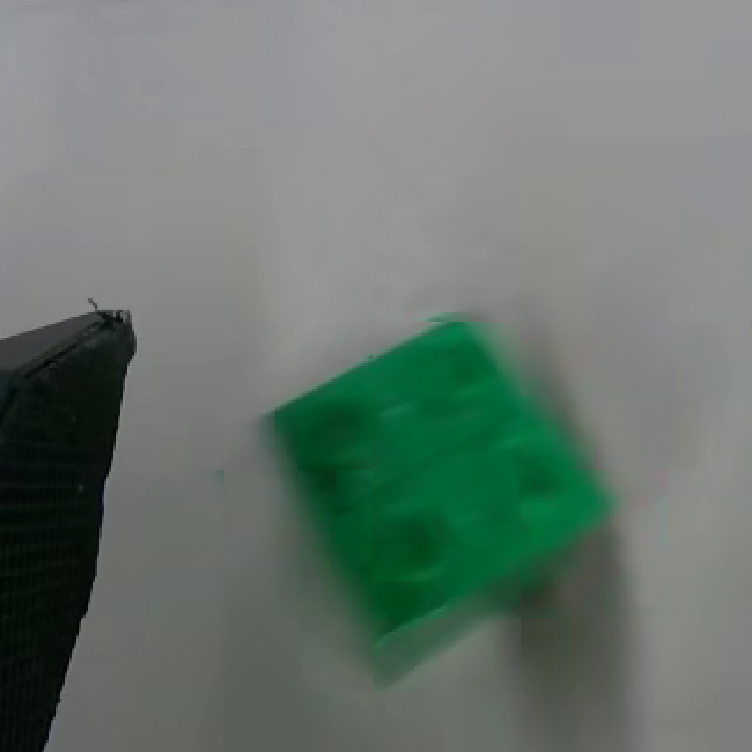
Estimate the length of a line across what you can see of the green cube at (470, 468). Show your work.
Real size ~ 3.5 cm
Edge pixels: (326, 546), (554, 424)
Apparent size = sqrt((554 - 326)**2 + (546 - 424)**2) = 259 px
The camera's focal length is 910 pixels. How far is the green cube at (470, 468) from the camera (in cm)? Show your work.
Depth = focal length * real size / apparent size = 910 * 3.5 / 259 = 12.3 cm
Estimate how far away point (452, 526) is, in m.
0.117
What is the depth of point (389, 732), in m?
0.129
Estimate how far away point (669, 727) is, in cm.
12.8
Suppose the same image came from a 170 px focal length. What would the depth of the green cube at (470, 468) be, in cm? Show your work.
Depth = focal length * real size / apparent size = 170 * 3.5 / 259 = 2.3 cm
